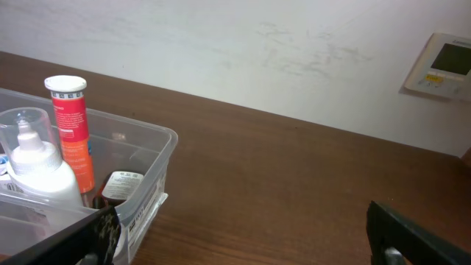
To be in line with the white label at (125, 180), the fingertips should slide 121 mm left.
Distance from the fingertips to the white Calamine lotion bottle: 161 mm.
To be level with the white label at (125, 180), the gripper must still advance 146 mm.
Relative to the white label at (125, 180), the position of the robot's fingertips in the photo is lower.
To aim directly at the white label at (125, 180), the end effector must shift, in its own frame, down.
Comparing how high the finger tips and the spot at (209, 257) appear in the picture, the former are higher.
